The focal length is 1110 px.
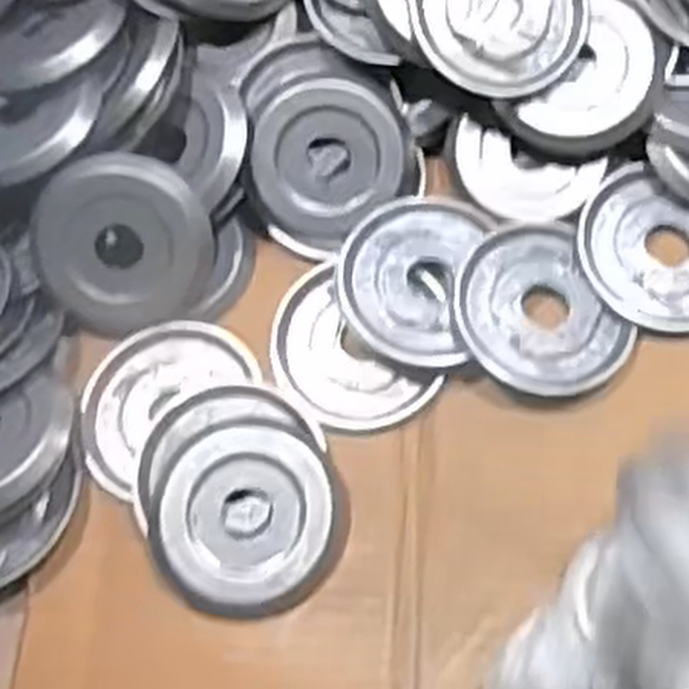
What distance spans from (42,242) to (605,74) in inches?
11.18

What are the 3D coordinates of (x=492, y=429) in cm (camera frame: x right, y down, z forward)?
(6.9, 3.9, 51.6)

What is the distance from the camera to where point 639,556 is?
1.284 feet

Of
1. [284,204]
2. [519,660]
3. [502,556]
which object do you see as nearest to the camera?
[519,660]

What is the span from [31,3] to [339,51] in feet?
0.552

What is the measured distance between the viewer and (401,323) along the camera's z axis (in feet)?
1.732

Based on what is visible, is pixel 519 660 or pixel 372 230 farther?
pixel 372 230

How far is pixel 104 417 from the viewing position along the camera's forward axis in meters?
0.543

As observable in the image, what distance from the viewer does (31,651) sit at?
0.512 metres

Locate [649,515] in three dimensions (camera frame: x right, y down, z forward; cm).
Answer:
(10.8, 6.0, 39.3)

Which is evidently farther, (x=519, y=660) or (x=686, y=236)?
(x=686, y=236)

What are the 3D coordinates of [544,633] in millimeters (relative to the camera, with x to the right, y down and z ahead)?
(76, 108, 425)

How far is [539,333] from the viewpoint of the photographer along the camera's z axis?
0.512 meters

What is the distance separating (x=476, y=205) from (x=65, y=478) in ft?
0.762

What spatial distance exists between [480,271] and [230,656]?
0.672 ft

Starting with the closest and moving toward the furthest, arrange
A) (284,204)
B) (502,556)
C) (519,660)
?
(519,660)
(502,556)
(284,204)

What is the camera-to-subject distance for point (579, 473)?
49.8 centimetres

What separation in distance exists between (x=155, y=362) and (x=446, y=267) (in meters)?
0.148

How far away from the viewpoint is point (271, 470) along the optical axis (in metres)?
0.504

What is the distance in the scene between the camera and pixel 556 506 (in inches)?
19.53

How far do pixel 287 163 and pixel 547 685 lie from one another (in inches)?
10.80

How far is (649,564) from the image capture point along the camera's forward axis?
1.269ft
